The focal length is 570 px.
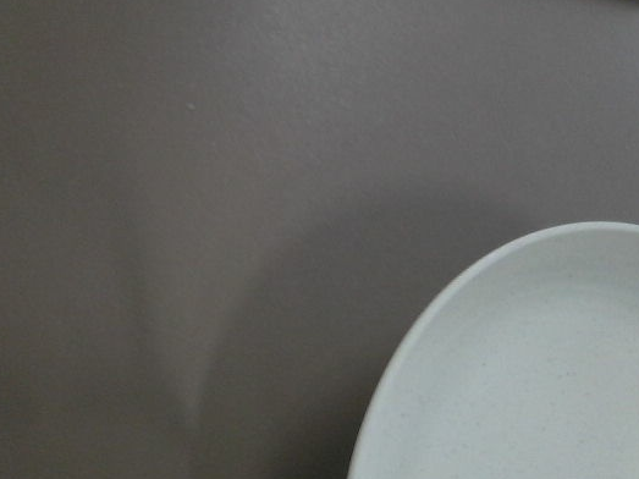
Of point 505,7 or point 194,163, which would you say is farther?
point 505,7

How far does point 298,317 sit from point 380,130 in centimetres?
8.3

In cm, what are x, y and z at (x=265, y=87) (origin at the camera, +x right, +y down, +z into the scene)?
(-2.0, -5.8, 21.7)

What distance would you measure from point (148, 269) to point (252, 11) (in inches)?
4.25

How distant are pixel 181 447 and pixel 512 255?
0.12 meters

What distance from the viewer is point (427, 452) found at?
0.18 m

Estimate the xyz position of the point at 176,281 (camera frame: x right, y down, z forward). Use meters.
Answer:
(-0.048, 0.014, 0.191)

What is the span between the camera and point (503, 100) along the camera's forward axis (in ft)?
0.84

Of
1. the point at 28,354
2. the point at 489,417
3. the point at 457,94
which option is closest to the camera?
the point at 28,354

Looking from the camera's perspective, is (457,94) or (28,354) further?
(457,94)

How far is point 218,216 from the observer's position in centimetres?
20.0

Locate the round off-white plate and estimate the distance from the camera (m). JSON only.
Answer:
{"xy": [546, 417], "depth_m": 0.199}

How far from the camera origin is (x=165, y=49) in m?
0.21

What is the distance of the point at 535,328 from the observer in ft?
0.66

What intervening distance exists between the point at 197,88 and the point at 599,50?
199 millimetres

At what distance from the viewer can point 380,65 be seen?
237 mm

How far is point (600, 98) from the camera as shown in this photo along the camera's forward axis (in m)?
0.28

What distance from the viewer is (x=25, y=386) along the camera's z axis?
0.17 metres
